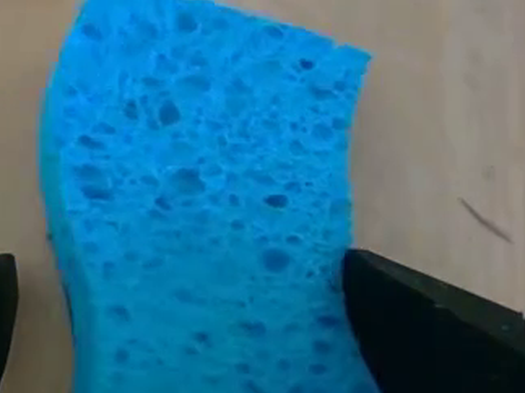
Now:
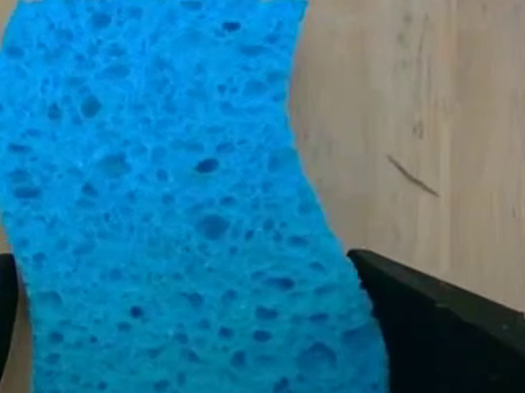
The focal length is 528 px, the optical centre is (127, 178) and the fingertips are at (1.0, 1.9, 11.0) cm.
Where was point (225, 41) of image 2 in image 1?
[299, 77]
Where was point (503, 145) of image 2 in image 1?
out of view
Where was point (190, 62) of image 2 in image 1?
[268, 91]
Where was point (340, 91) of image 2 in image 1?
[410, 133]
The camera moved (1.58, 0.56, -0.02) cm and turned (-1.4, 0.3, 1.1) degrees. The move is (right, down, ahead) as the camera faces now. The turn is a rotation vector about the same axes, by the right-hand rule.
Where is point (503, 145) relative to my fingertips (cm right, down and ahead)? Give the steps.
Same point in image 1: out of view, so can't triangulate
Depth ≈ 11.8 cm
Right of the camera = (x − centre x) × depth ÷ focal length = (503 − 127) × 11.8 ÷ 528 = 8.4 cm
Down from the camera = (y − centre y) × depth ÷ focal length = (145 − 178) × 11.8 ÷ 528 = -0.7 cm
From the fingertips = (right, down, depth) − fingertips = (8.4, -0.7, 11.8) − (1.0, 1.9, 11.0) = (7.4, -2.6, 0.8) cm
Would the fingertips close on that exact spot? no
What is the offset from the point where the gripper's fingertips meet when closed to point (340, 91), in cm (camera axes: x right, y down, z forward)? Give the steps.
Same point in image 1: (410, 133)
Lens distortion: small
Corrected for the turn = (410, 133) rotated by (1.4, -0.3, -1.1) degrees = (406, 115)
Parallax in x = 406 − 340 = 66 px
Pixels from centre = 406 − 127 = 279 px
Depth = (focal length × move right − pixels from centre × move ahead) ÷ parallax = (528 × 1.58 − 279 × (-0.02)) ÷ 66 = (834.24 − (-5.58)) ÷ 66 = 839.82 ÷ 66 = 12.7 cm
Right of the camera = (x − centre x) × depth ÷ focal length = (340 − 127) × 12.7 ÷ 528 = 5.1 cm
Down from the camera = (y − centre y) × depth ÷ focal length = (91 − 178) × 12.7 ÷ 528 = -2.1 cm
From the fingertips = (right, down, depth) − fingertips = (5.1, -2.1, 12.7) − (1.0, 1.9, 11.0) = (4.1, -4.0, 1.7) cm
Would the fingertips close on that exact spot? no
